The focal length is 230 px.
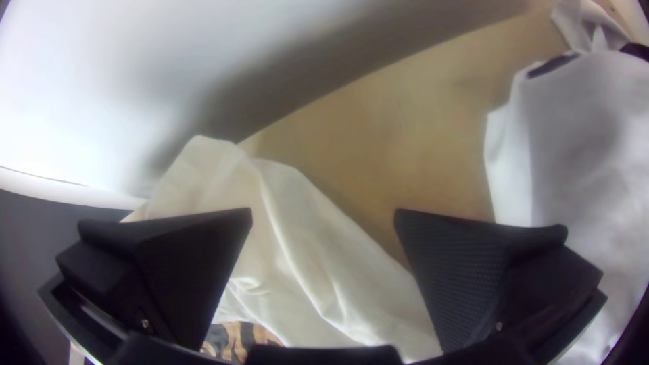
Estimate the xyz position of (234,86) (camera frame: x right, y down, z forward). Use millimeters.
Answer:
(-180, -137, 422)

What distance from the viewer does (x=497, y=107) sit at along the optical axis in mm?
127

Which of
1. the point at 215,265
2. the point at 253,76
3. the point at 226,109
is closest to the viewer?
the point at 215,265

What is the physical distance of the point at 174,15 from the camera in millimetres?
225

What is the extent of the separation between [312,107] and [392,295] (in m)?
0.161

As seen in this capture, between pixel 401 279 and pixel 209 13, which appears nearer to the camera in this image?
pixel 401 279

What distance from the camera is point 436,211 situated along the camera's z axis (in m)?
0.138

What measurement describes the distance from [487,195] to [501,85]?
80 millimetres

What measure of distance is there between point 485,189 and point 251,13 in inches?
13.49

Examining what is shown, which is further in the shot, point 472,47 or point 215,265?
point 472,47

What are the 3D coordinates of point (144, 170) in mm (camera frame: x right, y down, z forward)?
(-672, 58, 669)

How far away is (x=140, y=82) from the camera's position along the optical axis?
0.307 meters

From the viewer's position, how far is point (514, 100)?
4.02 inches

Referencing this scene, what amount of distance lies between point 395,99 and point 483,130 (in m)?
0.069

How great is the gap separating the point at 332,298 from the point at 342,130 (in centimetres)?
12.1

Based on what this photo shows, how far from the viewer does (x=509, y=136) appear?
0.343 ft

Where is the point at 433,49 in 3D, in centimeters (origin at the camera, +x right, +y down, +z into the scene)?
(8.4, -8.3, 15.4)

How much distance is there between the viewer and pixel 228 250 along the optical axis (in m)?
0.083

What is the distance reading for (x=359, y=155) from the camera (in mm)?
169

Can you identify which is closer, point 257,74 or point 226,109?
point 257,74

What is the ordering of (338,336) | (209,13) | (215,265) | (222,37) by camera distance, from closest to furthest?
(215,265) → (338,336) → (209,13) → (222,37)

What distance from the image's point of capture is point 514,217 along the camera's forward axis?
0.101 metres
